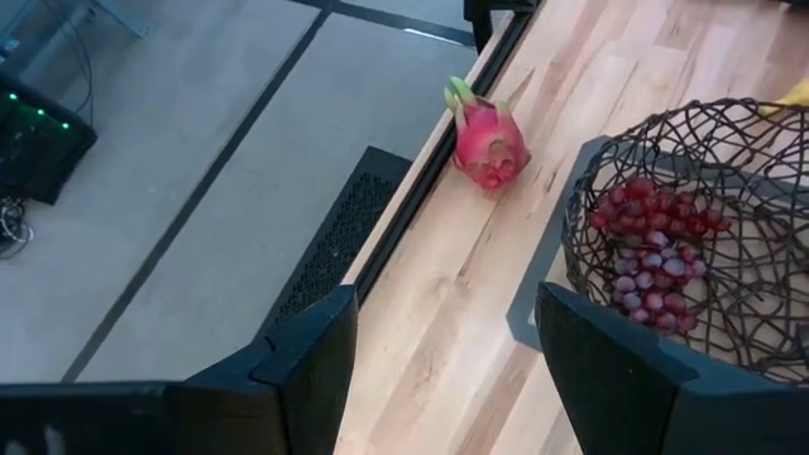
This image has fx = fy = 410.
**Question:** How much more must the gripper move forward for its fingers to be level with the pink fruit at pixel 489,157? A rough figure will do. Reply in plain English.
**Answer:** About 41 centimeters along the axis.

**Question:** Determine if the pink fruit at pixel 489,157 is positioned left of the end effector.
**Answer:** No.

